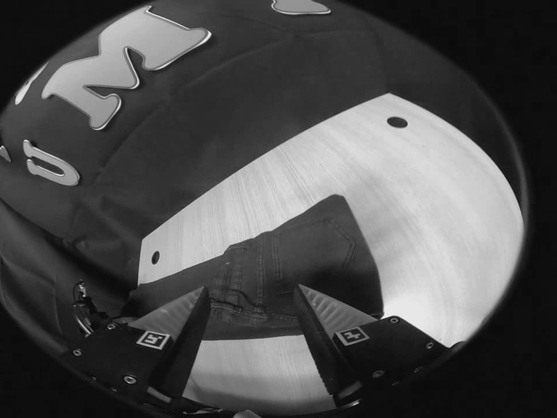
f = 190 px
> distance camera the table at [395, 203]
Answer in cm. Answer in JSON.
{"result_cm": 27.9}
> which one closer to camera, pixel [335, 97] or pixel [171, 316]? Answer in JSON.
{"result": "pixel [171, 316]"}
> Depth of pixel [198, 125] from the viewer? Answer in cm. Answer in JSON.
{"result_cm": 35.2}
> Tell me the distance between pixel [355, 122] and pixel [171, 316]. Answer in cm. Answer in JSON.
{"result_cm": 56.7}
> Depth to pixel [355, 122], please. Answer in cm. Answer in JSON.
{"result_cm": 43.1}
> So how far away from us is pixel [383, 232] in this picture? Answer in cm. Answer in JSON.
{"result_cm": 26.6}
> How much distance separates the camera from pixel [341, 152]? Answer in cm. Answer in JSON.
{"result_cm": 39.9}
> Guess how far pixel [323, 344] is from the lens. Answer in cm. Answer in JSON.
{"result_cm": 7.1}
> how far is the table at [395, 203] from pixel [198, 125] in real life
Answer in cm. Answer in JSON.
{"result_cm": 43.8}
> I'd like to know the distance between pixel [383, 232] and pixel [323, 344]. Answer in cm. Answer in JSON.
{"result_cm": 24.5}
